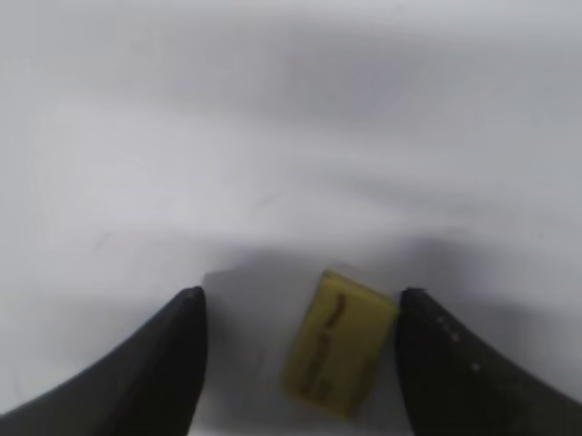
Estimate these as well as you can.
(1) How long is the small yellow eraser seen at (341, 355)? Use cm.
Solution: 3.3 cm
(2) The small yellow eraser seen at (341, 355) width? Use cm.
Solution: 2.1 cm
